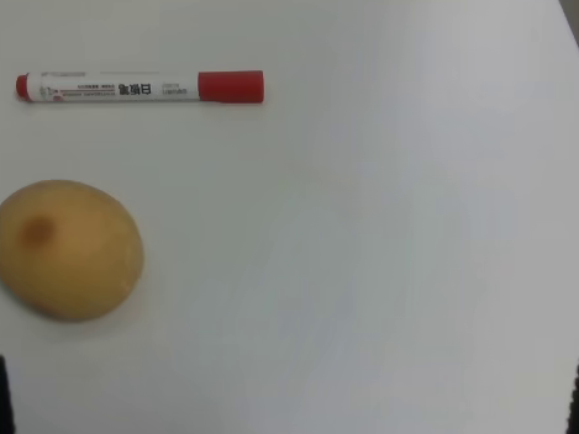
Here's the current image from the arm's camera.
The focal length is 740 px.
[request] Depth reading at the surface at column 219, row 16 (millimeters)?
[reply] 475 millimetres.
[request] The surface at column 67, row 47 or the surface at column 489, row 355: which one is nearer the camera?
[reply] The surface at column 489, row 355.
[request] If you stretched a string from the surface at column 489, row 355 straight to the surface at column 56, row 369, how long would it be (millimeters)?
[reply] 208 millimetres.
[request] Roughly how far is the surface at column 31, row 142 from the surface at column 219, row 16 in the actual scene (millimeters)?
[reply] 143 millimetres.
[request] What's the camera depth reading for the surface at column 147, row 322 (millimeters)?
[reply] 369 millimetres.
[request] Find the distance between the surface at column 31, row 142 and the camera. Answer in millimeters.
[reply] 423 millimetres.
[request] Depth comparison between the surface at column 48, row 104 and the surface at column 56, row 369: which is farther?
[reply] The surface at column 48, row 104.
